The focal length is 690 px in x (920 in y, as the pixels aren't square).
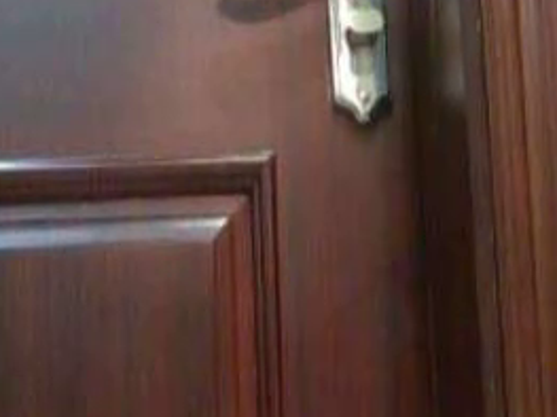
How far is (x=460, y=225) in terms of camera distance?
45.8 cm

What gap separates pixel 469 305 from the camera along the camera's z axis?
0.45 metres

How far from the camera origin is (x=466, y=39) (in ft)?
1.48

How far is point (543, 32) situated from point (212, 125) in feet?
0.76

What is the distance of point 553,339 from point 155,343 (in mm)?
268

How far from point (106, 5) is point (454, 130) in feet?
0.86

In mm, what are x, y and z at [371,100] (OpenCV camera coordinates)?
(71, -59, 521)

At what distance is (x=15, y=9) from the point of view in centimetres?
51.9

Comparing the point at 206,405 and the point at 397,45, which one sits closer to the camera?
the point at 206,405

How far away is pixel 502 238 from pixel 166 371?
241mm

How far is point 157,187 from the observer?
1.669 feet

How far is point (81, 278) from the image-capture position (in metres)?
0.49

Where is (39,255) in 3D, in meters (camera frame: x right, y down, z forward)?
(-0.168, 0.026, 0.495)

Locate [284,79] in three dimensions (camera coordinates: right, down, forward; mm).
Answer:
(7, -72, 528)

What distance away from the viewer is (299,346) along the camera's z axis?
0.50m

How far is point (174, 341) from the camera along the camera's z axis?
494 millimetres

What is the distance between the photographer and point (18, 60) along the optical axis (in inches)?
20.20

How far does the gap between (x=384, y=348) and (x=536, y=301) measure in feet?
0.42

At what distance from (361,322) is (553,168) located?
16.1cm
